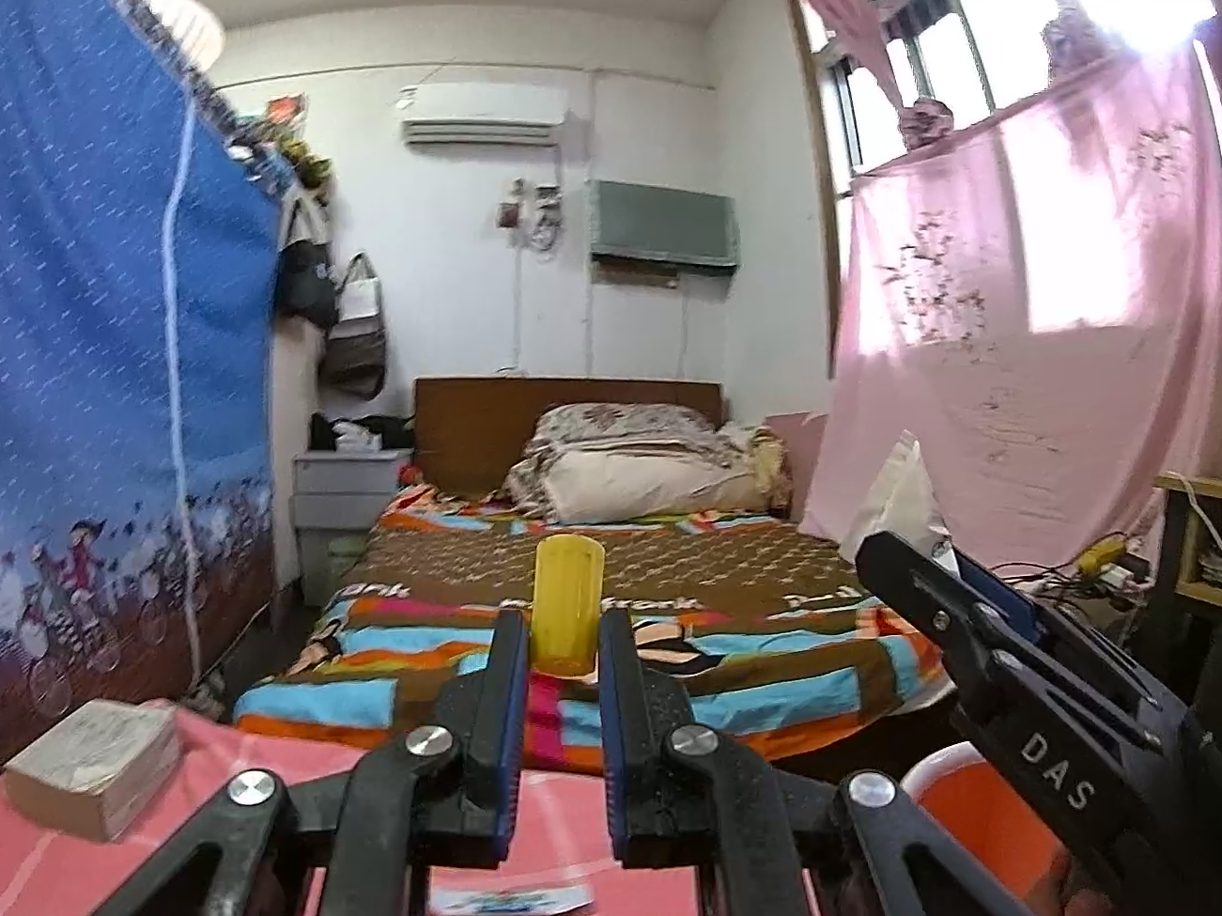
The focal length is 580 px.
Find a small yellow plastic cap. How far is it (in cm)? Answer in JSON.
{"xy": [566, 607], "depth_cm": 11.8}
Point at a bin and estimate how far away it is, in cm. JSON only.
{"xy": [973, 818], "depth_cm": 35.7}
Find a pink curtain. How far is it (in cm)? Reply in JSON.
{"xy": [1012, 359], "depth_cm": 105.4}
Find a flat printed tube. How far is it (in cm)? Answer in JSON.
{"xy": [511, 899], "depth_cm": 23.4}
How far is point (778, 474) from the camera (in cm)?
217.0
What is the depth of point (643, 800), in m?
0.07
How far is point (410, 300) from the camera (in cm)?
252.9
